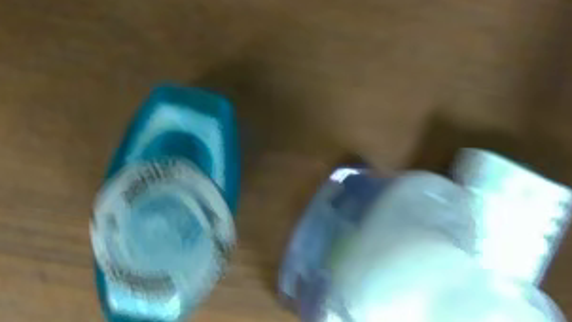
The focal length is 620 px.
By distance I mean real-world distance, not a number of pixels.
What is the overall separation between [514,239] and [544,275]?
0.051m

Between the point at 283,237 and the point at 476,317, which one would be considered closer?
the point at 476,317

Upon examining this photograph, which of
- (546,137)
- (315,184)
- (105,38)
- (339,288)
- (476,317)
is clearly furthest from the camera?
(546,137)

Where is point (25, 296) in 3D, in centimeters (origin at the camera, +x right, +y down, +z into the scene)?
(-12.9, 6.7, 29.0)

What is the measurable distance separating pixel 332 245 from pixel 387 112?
0.106 metres

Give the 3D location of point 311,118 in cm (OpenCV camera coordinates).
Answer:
(1.2, -2.1, 31.3)

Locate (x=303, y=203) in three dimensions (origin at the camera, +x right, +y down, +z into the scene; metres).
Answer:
(0.008, 0.022, 0.314)

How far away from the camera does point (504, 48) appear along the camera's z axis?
0.331 metres

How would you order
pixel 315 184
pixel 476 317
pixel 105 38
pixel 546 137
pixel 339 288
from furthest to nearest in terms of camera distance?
pixel 546 137, pixel 315 184, pixel 105 38, pixel 339 288, pixel 476 317

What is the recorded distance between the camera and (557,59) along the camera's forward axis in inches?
13.23

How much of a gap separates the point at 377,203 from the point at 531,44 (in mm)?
161

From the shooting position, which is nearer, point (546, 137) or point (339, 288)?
point (339, 288)

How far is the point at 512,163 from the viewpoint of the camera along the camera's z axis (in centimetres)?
30.2

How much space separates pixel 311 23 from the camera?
0.312 meters

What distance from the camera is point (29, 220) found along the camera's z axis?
29.0 cm

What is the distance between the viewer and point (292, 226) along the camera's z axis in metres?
0.314

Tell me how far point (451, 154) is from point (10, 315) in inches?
9.35

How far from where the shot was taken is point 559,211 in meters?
0.307

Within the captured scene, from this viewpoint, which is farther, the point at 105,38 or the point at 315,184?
the point at 315,184

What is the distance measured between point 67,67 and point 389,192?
0.167 m

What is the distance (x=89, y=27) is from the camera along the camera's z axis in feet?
0.960

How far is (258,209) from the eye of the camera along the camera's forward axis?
310 millimetres

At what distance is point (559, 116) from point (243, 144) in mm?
165
